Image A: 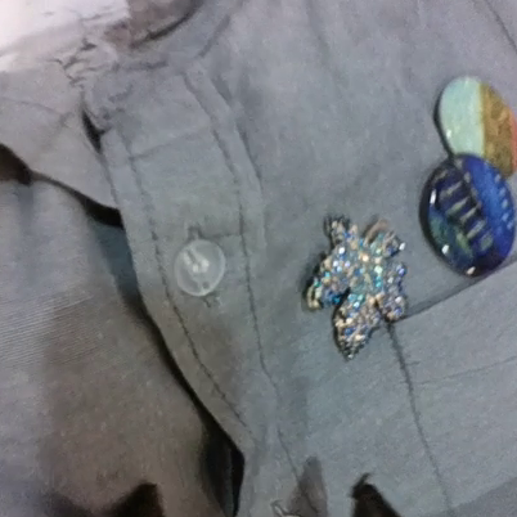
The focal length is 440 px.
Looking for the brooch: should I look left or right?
right

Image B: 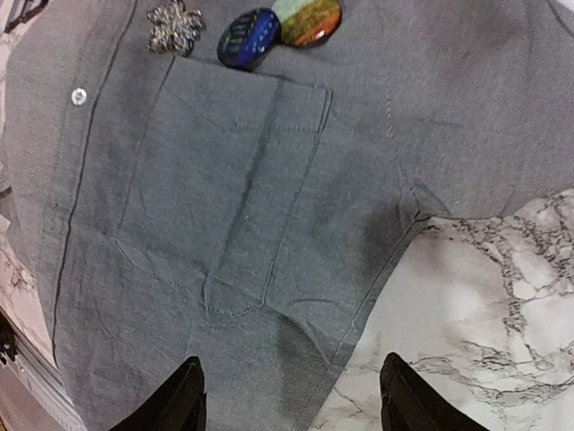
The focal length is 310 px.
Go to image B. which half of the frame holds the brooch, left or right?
left

